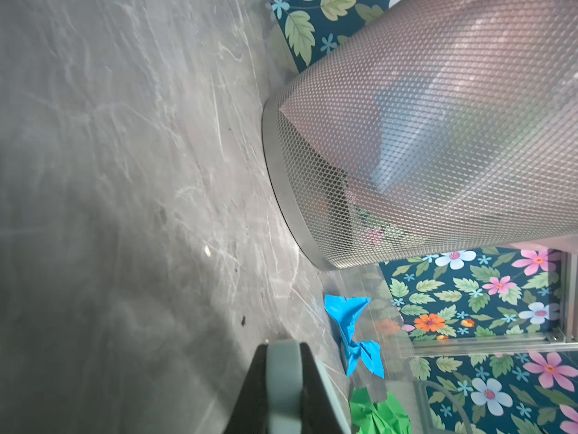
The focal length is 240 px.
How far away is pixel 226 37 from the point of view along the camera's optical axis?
22.5cm

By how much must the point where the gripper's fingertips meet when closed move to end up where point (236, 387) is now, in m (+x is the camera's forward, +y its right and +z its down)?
(0.032, -0.025, 0.032)

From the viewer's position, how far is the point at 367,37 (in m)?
0.20

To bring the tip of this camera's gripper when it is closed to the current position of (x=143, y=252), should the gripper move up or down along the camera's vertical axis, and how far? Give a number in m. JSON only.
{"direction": "up", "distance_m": 0.038}

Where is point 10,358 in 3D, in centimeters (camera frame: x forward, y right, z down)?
(6.3, -7.5, 3.6)

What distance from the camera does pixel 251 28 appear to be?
291 millimetres

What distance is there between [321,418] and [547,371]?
0.98 m

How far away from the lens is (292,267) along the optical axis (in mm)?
214

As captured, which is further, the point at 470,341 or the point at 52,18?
the point at 470,341

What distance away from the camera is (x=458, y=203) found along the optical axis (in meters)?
0.18

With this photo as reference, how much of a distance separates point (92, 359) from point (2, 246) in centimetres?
4.1

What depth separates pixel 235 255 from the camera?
0.500 ft

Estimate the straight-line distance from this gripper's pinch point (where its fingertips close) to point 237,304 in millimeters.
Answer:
57

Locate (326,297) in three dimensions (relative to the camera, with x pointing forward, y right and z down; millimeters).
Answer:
(253, 38, 79)

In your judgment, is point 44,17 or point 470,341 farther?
point 470,341

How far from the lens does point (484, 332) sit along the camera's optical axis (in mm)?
746

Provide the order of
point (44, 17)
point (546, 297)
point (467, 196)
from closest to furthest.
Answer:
point (44, 17), point (467, 196), point (546, 297)

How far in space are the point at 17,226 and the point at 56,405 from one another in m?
0.05

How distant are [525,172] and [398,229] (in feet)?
0.29

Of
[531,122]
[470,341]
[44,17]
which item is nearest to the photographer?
[44,17]

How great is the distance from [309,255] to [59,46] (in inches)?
8.36

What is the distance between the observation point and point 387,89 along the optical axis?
18.1 cm

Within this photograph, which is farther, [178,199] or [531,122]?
[531,122]

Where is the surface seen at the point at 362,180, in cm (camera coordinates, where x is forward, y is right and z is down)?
(20.7, 6.2, -2.9)

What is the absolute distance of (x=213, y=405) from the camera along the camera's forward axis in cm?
11.1

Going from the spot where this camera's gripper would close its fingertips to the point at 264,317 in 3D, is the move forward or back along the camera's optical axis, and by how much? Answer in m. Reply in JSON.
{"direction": "forward", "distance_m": 0.068}

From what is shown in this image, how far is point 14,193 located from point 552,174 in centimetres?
26.1
